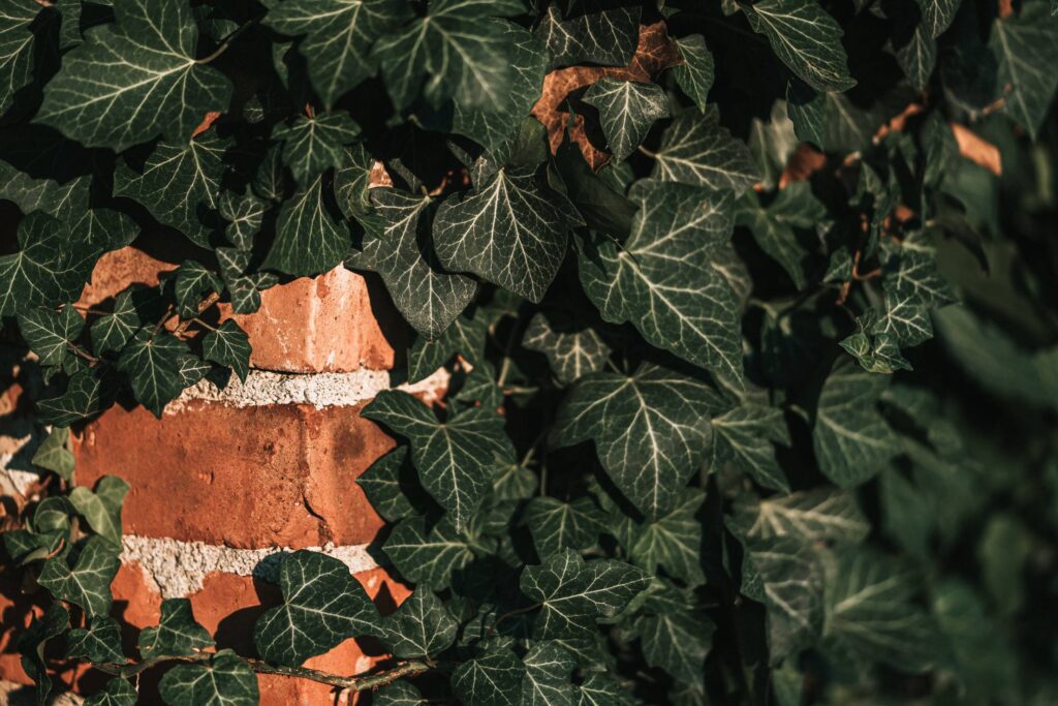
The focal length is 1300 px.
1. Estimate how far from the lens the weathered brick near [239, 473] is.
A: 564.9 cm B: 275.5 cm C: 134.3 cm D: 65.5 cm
D
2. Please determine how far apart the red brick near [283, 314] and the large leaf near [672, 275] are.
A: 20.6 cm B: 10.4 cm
A
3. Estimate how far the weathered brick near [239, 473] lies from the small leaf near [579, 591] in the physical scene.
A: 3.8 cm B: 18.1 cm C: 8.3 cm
B
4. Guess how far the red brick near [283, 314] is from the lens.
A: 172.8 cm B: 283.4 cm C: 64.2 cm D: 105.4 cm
C
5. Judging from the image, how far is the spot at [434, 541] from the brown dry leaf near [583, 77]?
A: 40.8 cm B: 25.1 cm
B
